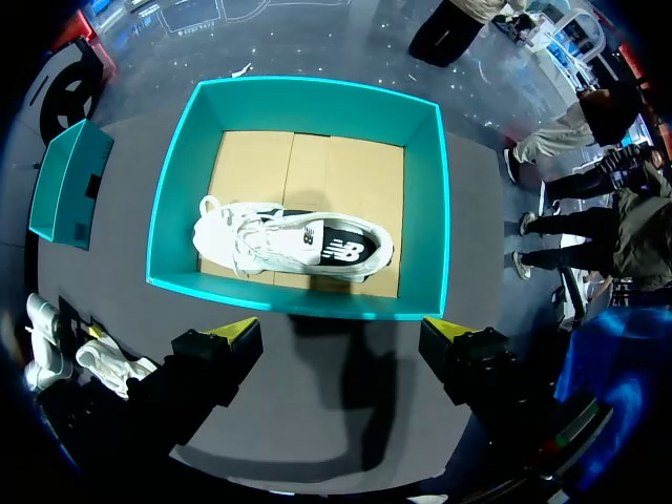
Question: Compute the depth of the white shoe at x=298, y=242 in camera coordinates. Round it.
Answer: 26 cm.

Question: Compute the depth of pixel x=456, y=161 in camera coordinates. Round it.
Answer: 43 cm.

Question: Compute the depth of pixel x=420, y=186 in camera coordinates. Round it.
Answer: 32 cm.

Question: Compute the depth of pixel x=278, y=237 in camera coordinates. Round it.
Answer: 26 cm.

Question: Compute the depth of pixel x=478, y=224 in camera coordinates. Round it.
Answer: 42 cm.

